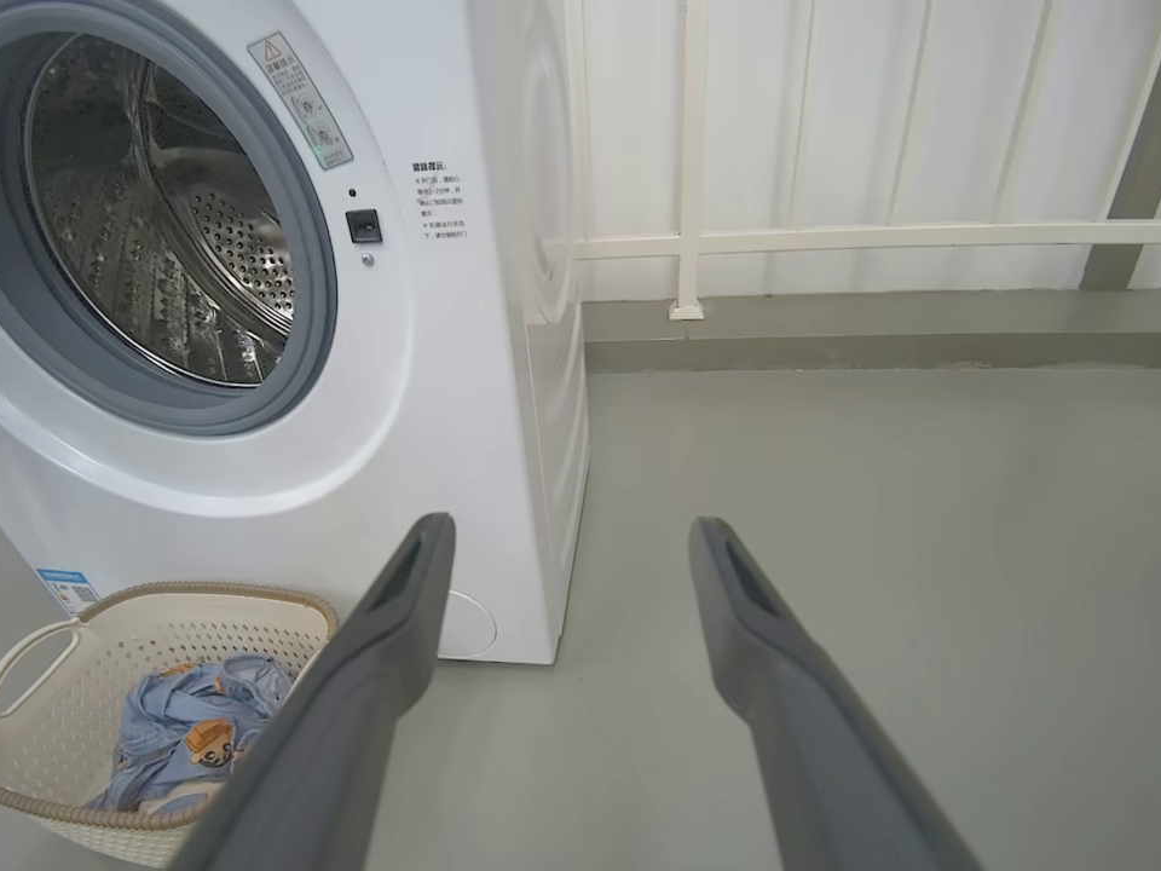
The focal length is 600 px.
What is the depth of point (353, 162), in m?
0.375
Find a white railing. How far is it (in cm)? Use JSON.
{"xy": [1014, 234], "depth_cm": 104.0}
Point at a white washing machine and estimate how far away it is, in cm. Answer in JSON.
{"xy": [152, 349], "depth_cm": 55.8}
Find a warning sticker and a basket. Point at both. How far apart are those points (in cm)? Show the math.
Warning sticker: pixel (438, 183), depth ≈ 35.8 cm
Basket: pixel (35, 748), depth ≈ 50.3 cm
Gap across the image ≈ 56.4 cm
Depth gap = 50.3 - 35.8 = 14.5 cm
Straight-line distance = sqrt(gap across the image^2 + depth gap^2) = sqrt(56.4^2 + 14.5^2) = 58.2 cm
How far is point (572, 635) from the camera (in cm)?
64.8
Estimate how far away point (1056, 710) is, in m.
0.517
